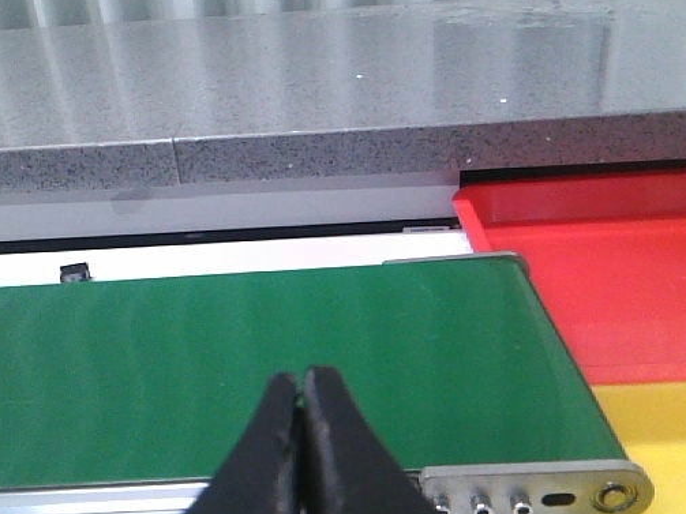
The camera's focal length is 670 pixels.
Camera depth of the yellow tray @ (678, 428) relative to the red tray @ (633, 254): closer.
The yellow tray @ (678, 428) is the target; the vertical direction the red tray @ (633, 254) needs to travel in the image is down.
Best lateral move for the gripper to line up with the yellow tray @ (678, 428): right.
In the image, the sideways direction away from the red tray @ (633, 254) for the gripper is left.
